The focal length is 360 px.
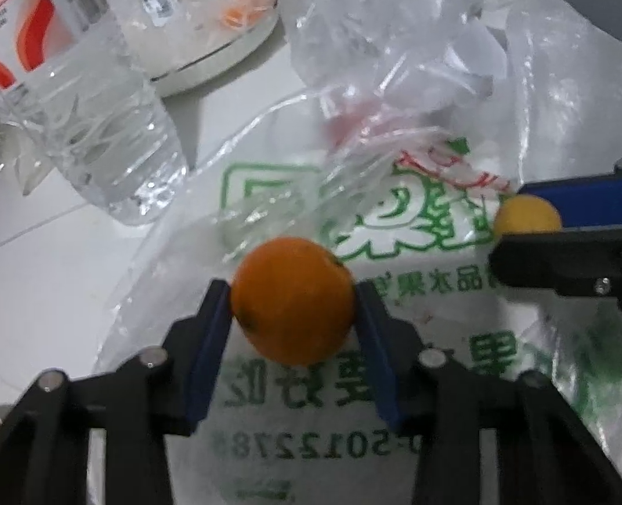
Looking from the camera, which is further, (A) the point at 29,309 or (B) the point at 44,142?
(A) the point at 29,309

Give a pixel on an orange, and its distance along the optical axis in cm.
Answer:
(293,301), 10.3 cm

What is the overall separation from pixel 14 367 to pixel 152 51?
0.233 meters

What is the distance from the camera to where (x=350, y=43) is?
130 mm

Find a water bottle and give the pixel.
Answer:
(61, 72)

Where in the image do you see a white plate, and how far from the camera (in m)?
(223,60), 0.222 m

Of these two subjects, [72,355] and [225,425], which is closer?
[225,425]

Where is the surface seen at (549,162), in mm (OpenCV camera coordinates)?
(123, -41, 148)

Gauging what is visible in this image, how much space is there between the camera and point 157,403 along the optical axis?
0.219 ft

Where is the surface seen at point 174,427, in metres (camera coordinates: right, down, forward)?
(-0.028, 0.039, 0.066)

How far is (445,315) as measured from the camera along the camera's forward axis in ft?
0.438

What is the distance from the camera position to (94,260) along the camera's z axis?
0.608ft

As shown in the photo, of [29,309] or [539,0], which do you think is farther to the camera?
[29,309]

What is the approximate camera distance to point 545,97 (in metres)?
0.146

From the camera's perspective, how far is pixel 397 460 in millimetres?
110

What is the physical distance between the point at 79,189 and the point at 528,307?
22.6 centimetres

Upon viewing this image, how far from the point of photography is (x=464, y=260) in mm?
142

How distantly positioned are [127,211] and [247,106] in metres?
0.108

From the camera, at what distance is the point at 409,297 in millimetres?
140

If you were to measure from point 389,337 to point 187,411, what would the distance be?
54mm
